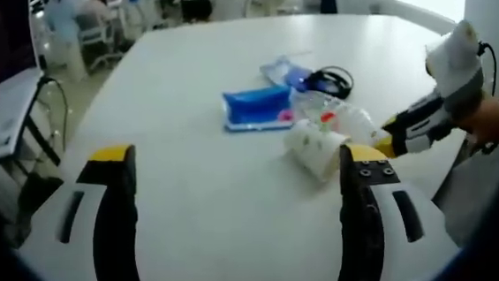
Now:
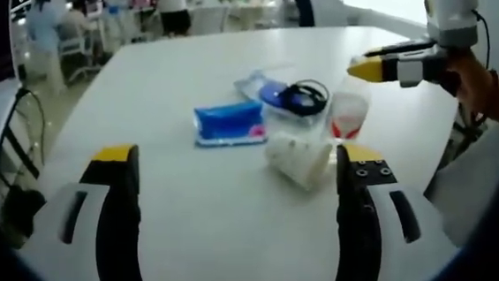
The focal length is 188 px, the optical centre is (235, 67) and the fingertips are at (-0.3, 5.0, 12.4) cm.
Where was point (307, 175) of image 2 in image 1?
[324, 167]
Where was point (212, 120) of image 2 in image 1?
[240, 105]
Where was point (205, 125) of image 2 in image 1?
[234, 109]
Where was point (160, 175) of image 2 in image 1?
[181, 162]
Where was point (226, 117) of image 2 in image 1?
[254, 102]
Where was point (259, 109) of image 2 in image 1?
[287, 94]
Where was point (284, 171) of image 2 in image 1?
[302, 162]
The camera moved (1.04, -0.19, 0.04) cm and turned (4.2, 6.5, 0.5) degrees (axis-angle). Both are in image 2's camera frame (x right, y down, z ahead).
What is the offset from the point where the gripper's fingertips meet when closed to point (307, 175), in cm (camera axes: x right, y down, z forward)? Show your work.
In image 1: (324, 167)
Lens distortion: too large to triangulate
Estimated depth ≈ 19.3 cm
Right of the camera ≈ 9.0 cm
Down from the camera ≈ 13.5 cm
Offset = (right, down, depth) − fingertips = (9.0, 13.5, 19.3) − (-0.3, 5.0, 12.4) = (9.3, 8.5, 6.9) cm
Between the fingers? no
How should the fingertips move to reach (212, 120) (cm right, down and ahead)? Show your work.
In image 1: (240, 105)
Lens distortion: small
Without the rotation = (240, 105) rotated by (-4.2, -6.5, -0.5) degrees = (219, 120)
Disparity in x = 219 − 212 = 7 px, too small to triangulate
Estimated depth ≈ 32.9 cm
Right of the camera ≈ -4.3 cm
Down from the camera ≈ 9.6 cm
Offset = (right, down, depth) − fingertips = (-4.3, 9.6, 32.9) − (-0.3, 5.0, 12.4) = (-4.0, 4.6, 20.5) cm
Between the fingers? no
